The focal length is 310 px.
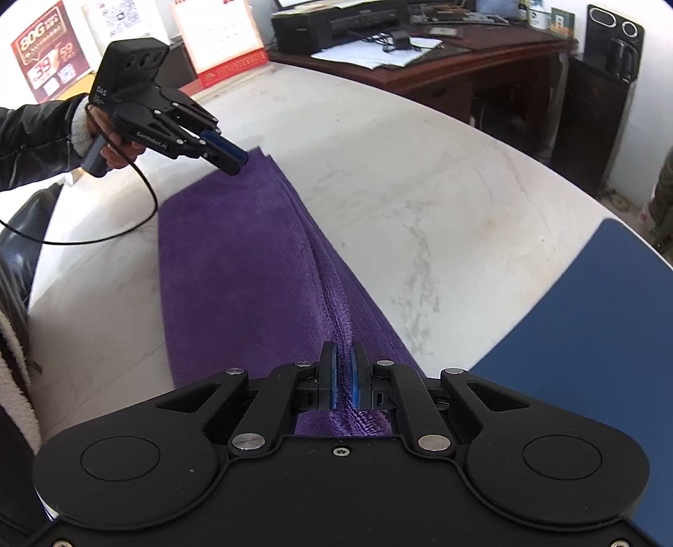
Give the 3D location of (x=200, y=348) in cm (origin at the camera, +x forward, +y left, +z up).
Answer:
(19.5, 9.6, -4.7)

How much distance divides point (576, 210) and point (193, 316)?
0.35 m

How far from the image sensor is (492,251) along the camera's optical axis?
9.15 inches

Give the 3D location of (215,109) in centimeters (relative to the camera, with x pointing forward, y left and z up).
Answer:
(54.3, 25.9, 35.0)

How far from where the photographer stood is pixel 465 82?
2.449 feet

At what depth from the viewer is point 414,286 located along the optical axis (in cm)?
22.9

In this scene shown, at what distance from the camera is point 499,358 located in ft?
0.60

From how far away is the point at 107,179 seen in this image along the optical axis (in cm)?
48.9

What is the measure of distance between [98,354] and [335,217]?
0.911ft

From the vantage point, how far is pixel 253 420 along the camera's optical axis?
0.06m

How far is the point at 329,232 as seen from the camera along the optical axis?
0.902 ft

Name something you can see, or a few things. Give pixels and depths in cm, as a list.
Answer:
- purple towel (235, 269): 22.7 cm

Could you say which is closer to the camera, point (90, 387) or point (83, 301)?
point (90, 387)

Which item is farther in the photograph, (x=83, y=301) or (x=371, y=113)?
(x=371, y=113)

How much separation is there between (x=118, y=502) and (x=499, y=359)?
0.21 m

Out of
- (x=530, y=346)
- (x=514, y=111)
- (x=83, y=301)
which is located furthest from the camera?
(x=514, y=111)

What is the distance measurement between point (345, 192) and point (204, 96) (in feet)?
1.70

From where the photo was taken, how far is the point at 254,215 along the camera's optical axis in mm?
283
